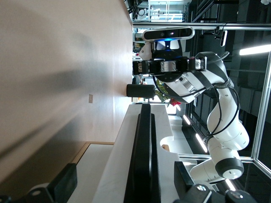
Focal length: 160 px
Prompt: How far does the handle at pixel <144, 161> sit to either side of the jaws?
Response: The lateral shift required before the jaws line up with the handle at pixel <144, 161> is 1.7 cm right.

